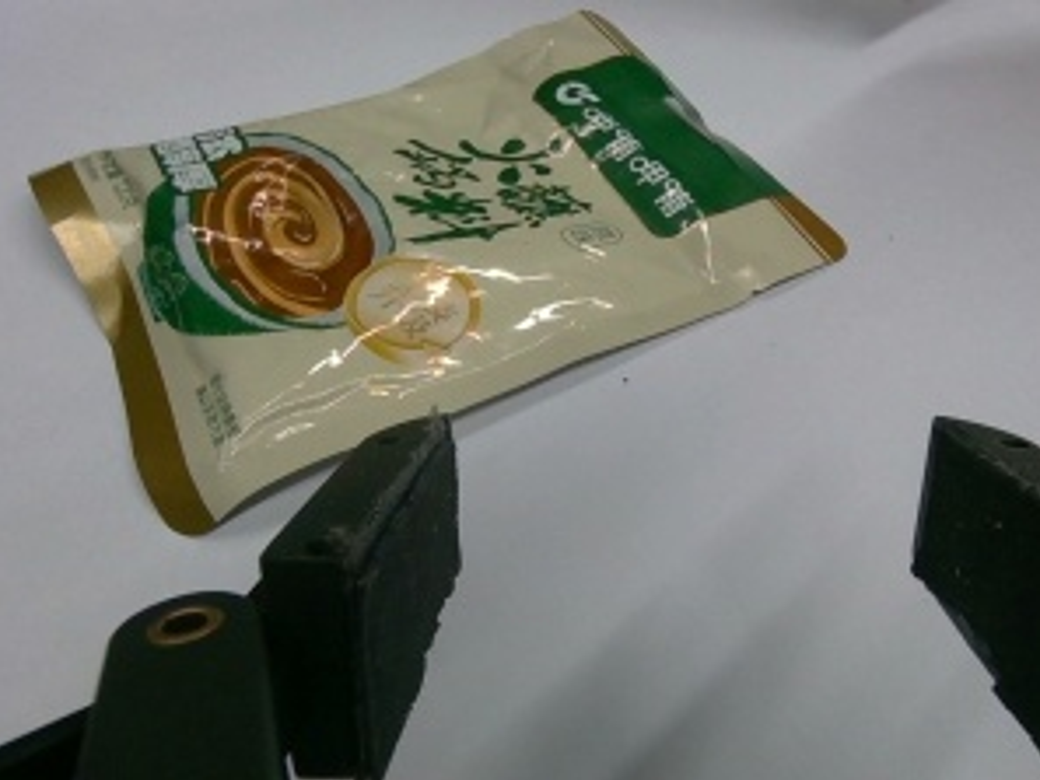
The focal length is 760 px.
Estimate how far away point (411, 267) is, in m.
0.176
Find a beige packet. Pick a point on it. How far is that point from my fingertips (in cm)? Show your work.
Where the fingertips would meet: at (688, 470), depth ≈ 11.4 cm
Beige packet: at (351, 260), depth ≈ 17.6 cm
Forward = object depth - fingertip depth = 17.6 - 11.4 = 6.2 cm
Right of the fingertips ≈ -7.2 cm
Down from the fingertips ≈ -4.5 cm
Distance = √(forward² + right² + down²) = √(6.2² + (-7.2)² + (-4.5)²) = 10.5 cm
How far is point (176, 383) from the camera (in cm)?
15.7
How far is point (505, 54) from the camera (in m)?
0.248
